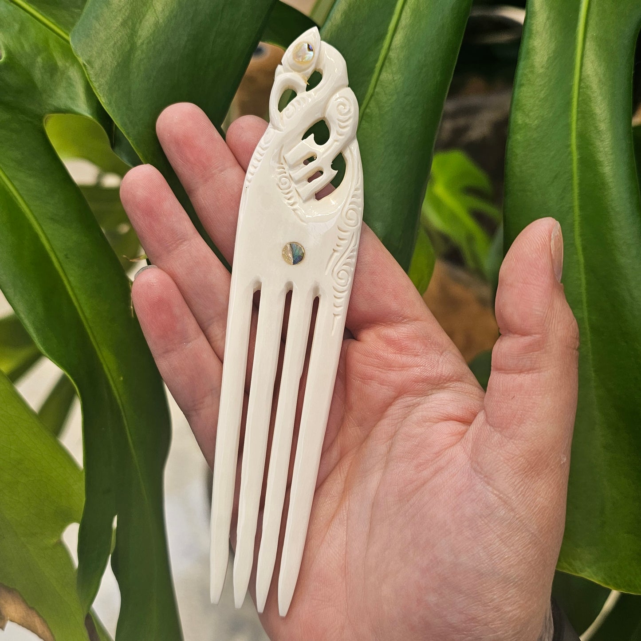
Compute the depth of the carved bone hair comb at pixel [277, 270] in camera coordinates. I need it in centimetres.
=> 22.1 cm
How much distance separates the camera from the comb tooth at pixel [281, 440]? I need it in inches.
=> 8.6 in
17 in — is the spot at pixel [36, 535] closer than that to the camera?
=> Yes
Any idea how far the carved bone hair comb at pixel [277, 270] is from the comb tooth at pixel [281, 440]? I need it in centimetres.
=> 4.6 cm
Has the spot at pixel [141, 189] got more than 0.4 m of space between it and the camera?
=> No
